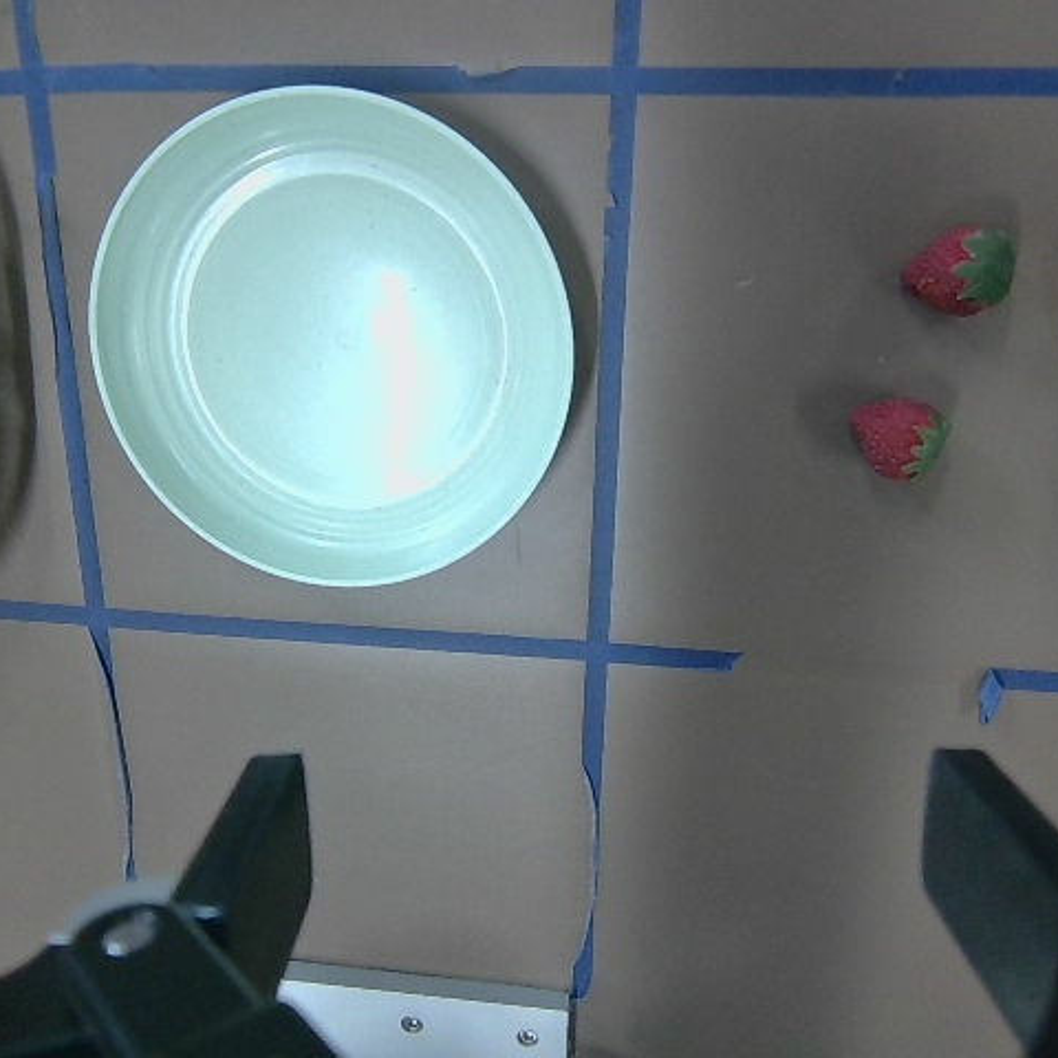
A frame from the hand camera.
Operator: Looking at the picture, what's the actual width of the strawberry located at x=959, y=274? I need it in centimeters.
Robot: 3.4
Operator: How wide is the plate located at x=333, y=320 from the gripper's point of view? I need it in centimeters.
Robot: 19.5
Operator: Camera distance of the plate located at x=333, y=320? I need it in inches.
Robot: 16.5
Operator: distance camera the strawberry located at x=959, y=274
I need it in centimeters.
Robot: 36.3
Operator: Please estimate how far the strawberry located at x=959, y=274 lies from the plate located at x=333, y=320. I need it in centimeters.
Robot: 23.9
